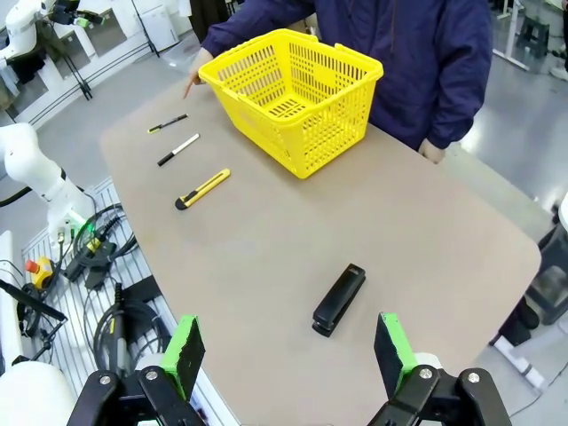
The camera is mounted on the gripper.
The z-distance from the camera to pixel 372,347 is 0.455 m.
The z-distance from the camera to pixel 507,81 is 2.158 m.
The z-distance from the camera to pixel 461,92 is 0.601 m.
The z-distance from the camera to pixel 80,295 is 0.781 m.
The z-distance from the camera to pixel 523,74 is 2.194 m.
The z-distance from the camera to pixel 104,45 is 3.225 m.
